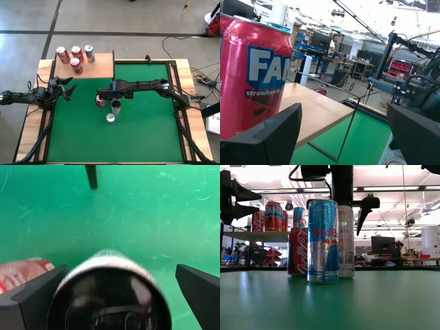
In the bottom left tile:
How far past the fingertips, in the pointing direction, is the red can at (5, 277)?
Approx. 1.5 centimeters.
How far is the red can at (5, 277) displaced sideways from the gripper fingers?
10.4 centimeters to the left.
